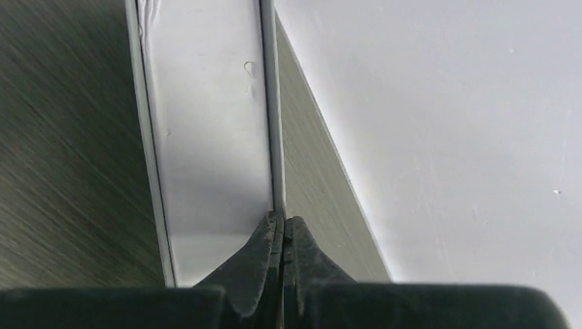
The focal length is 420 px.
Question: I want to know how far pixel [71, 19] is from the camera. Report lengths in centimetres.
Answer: about 22.1 centimetres

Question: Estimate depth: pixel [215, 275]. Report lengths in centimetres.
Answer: about 8.7 centimetres

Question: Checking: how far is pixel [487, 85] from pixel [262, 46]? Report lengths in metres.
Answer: about 0.307 metres

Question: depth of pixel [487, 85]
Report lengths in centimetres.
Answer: about 37.9 centimetres

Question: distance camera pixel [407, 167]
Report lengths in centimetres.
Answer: about 51.0 centimetres

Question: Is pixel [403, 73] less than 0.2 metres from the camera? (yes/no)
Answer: no

